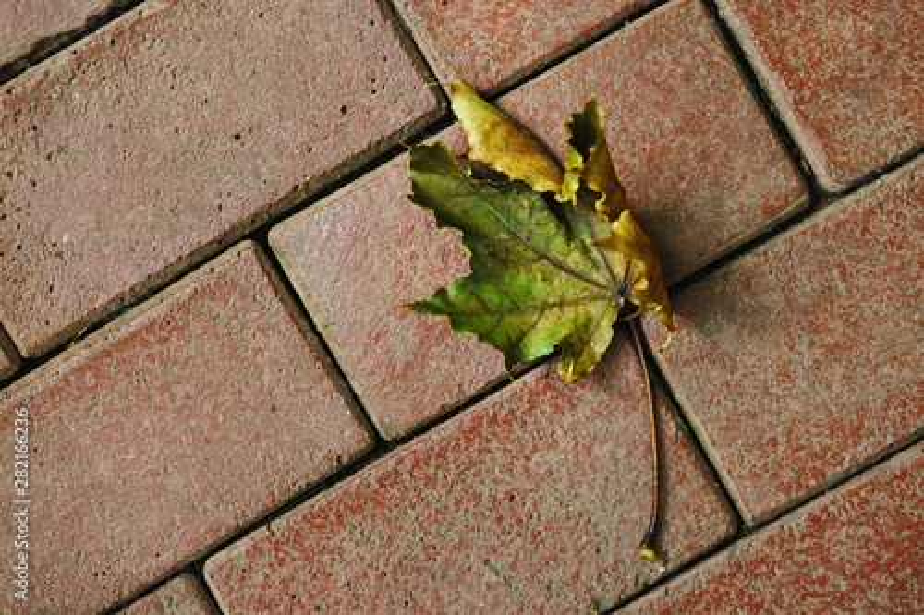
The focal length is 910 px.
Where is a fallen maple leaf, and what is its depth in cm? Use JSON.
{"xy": [538, 241], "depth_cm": 34.8}
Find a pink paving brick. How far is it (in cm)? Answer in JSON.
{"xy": [490, 512], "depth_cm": 38.0}
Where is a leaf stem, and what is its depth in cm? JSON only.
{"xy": [655, 488], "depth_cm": 37.3}
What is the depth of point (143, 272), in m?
0.394
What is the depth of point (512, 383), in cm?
38.1
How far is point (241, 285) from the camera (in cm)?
38.9
